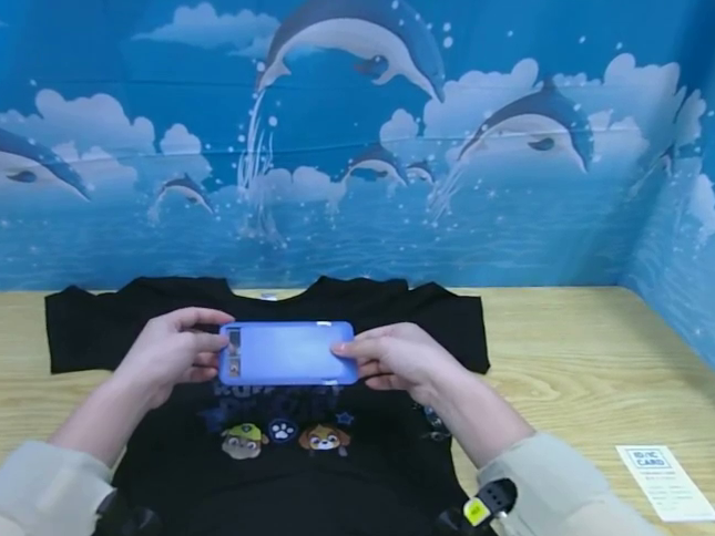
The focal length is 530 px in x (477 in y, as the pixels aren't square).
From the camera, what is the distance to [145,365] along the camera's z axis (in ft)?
1.235

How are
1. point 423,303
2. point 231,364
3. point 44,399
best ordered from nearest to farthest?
point 231,364, point 44,399, point 423,303

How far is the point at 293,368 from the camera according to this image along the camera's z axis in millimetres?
453

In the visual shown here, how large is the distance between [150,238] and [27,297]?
0.188m

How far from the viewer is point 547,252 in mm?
764

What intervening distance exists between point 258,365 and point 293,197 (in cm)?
26.3

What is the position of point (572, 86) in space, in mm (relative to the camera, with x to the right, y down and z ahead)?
(223, -210, 629)

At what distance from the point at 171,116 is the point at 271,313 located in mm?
267

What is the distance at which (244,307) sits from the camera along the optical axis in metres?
0.639

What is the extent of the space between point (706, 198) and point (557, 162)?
0.157 metres

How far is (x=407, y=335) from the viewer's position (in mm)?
456

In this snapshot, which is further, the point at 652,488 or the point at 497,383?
the point at 497,383

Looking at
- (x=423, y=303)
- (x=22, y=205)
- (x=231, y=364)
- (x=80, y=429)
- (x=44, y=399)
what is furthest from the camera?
(x=423, y=303)

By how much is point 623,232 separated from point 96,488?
0.720 meters

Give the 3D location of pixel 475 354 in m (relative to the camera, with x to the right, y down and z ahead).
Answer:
(0.137, 0.114, 0.636)

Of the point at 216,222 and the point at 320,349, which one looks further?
the point at 216,222

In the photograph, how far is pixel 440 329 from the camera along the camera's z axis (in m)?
0.658

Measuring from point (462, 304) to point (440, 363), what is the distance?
31.6 cm

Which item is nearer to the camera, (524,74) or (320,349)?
(320,349)

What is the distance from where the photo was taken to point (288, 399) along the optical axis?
0.541m

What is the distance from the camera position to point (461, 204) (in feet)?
2.262

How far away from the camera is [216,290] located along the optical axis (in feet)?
2.238

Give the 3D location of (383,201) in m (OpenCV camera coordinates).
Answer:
(0.029, -0.089, 0.671)
